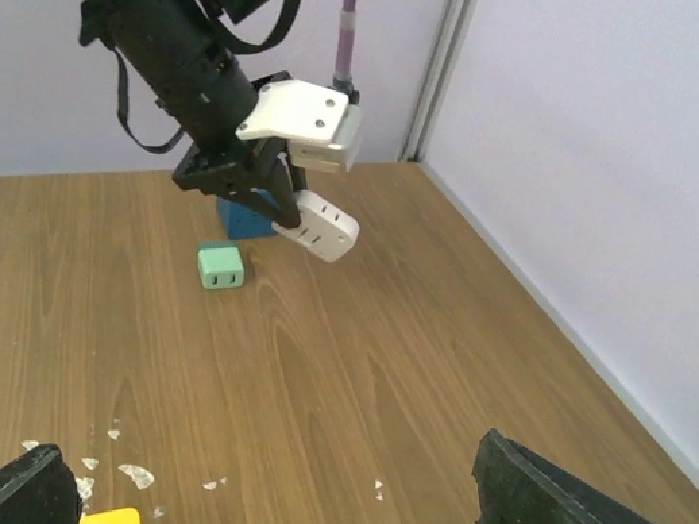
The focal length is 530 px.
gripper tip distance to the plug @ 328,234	14 inches.
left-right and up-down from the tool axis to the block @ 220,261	2 inches left; 5 inches down.
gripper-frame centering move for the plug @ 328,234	2 inches right; 3 inches down.
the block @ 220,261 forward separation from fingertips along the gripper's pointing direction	16 inches.
